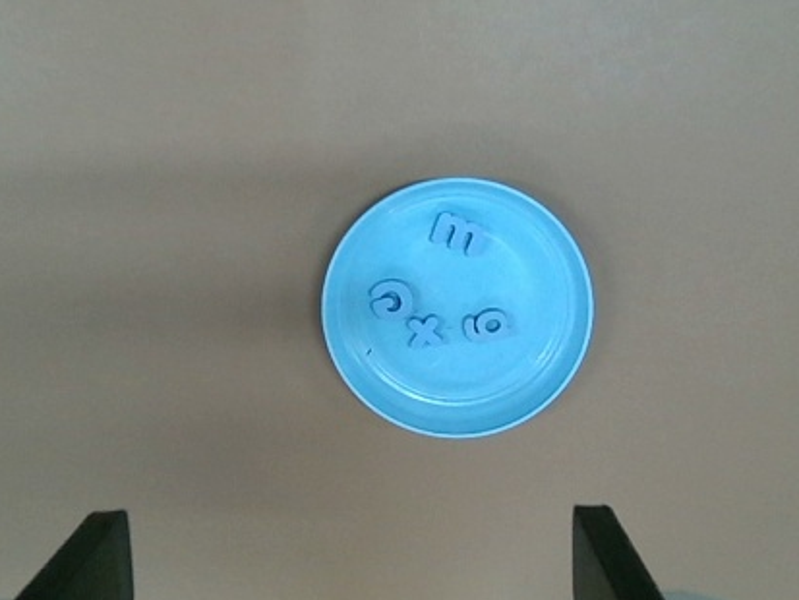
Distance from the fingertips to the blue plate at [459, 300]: 40.2 cm.
